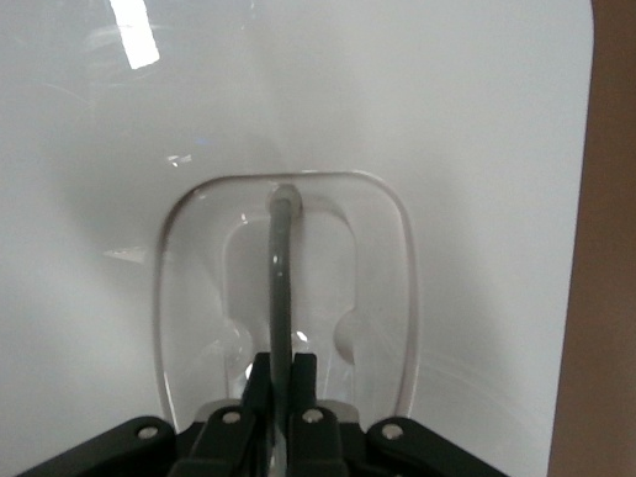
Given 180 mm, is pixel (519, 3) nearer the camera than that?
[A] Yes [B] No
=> [B] No
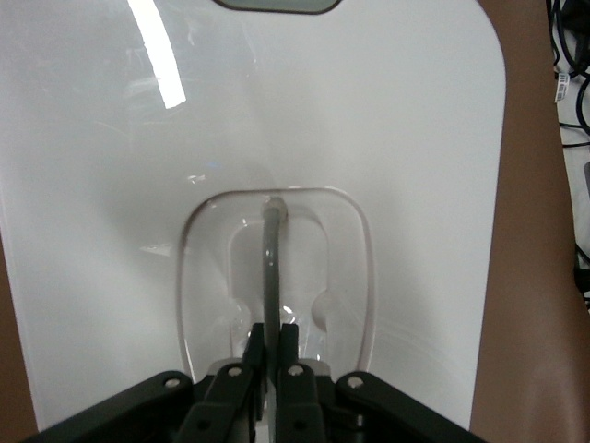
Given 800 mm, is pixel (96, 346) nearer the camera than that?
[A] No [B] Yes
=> [B] Yes
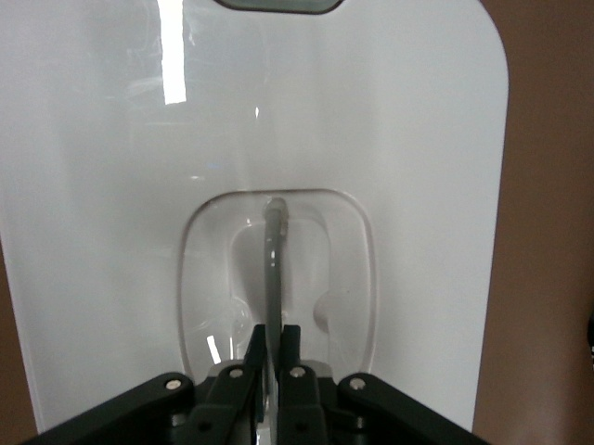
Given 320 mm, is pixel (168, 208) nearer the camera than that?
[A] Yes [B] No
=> [A] Yes
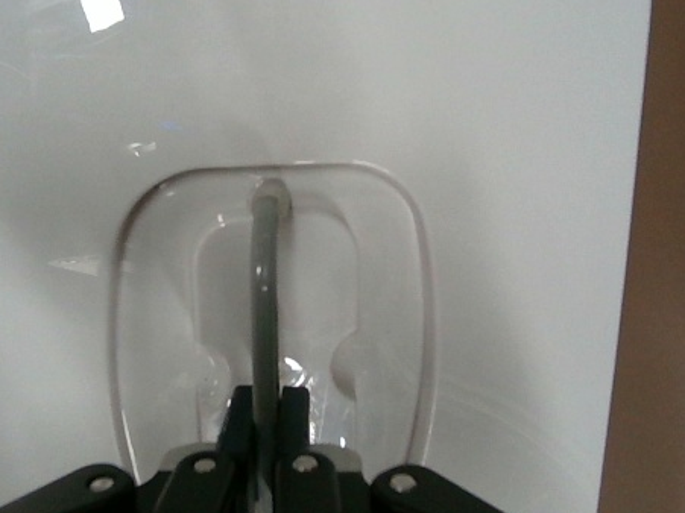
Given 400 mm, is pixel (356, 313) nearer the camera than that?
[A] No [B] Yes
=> [B] Yes
